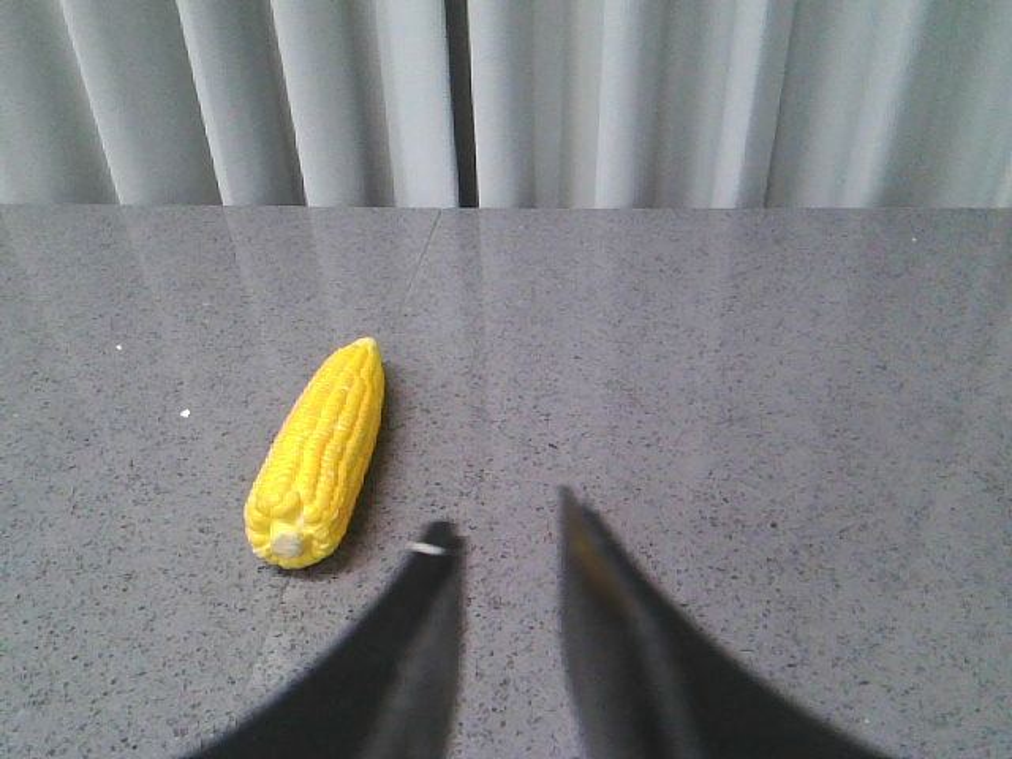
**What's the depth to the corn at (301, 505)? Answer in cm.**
~35.6 centimeters.

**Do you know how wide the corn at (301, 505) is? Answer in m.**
~0.046 meters.

